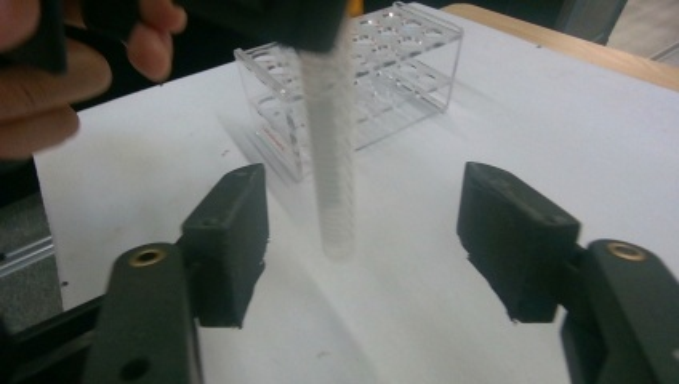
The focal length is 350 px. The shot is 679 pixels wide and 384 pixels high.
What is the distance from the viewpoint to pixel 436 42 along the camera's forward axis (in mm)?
258

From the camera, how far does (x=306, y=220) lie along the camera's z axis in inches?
9.21

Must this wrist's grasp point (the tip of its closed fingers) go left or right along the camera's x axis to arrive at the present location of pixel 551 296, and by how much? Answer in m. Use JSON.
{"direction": "right", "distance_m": 0.038}

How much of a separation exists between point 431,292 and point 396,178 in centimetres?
9.2

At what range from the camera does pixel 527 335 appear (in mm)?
175

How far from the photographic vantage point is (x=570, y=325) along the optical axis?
7.1cm

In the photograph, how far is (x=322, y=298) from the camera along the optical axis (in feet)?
0.639

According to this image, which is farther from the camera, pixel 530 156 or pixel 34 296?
pixel 34 296

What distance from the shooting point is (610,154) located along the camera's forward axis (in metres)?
0.264

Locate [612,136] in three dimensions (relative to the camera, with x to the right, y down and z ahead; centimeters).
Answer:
(22.1, -4.4, 27.9)

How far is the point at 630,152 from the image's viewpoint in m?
0.265

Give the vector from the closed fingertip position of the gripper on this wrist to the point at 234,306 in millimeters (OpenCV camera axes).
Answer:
(-32, 18, -37)

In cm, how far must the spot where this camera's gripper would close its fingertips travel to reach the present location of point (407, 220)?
12.4

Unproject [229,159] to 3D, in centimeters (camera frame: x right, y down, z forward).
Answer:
(-8.8, -2.6, 28.2)

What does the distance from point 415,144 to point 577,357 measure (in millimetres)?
227

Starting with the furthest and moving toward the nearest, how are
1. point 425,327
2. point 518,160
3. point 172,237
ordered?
point 518,160
point 172,237
point 425,327

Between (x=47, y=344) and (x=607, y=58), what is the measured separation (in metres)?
0.537

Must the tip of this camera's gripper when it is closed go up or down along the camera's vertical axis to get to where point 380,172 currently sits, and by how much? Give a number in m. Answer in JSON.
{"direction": "up", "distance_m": 0.021}

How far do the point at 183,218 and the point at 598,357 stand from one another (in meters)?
0.237

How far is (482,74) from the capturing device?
1.168ft

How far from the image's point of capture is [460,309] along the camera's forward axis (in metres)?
0.186

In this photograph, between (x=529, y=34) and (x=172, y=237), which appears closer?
(x=172, y=237)

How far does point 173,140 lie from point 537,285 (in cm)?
30.3

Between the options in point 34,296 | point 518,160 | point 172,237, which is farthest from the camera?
point 34,296

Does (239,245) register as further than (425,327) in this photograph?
No

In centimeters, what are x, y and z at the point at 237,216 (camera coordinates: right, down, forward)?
(-2.2, 0.6, 7.7)
